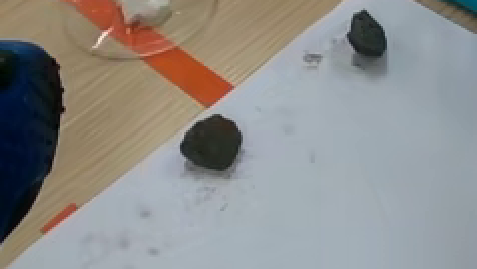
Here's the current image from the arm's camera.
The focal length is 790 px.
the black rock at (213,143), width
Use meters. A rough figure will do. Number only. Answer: 0.03
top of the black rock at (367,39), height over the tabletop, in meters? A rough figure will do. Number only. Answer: 0.02
